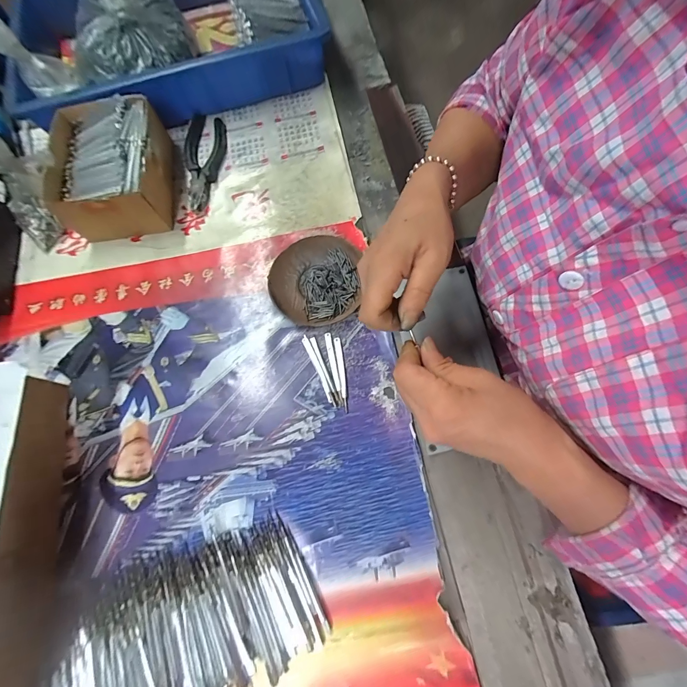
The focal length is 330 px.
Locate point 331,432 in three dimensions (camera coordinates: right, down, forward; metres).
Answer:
(-0.013, 0.096, 0.355)

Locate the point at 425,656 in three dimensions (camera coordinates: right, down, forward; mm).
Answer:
(72, 276, 291)

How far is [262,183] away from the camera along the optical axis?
45.8 centimetres

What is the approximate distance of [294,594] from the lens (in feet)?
1.00

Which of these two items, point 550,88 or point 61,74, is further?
point 61,74

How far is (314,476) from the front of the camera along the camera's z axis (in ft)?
1.13

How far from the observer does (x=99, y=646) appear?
28.6 centimetres

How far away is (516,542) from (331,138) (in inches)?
21.30

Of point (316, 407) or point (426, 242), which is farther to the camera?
point (316, 407)

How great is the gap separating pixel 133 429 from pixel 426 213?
14.63 inches

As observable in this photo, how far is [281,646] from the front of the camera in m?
0.29

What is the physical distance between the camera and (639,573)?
222mm

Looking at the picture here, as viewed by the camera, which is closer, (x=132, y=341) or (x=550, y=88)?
(x=550, y=88)

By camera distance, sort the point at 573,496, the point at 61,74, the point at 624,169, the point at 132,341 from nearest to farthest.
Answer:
the point at 624,169 → the point at 573,496 → the point at 132,341 → the point at 61,74

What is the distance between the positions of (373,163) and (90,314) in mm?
420

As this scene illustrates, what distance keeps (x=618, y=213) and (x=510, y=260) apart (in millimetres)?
91

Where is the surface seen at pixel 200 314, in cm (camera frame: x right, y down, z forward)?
(-17.6, -3.5, 40.5)

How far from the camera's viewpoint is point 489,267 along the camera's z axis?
0.31m

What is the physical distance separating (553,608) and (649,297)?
0.935ft

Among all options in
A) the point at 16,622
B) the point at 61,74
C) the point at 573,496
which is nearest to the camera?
the point at 573,496

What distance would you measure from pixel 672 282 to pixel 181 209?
0.50m

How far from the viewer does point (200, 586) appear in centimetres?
30.0

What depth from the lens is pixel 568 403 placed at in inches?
9.47
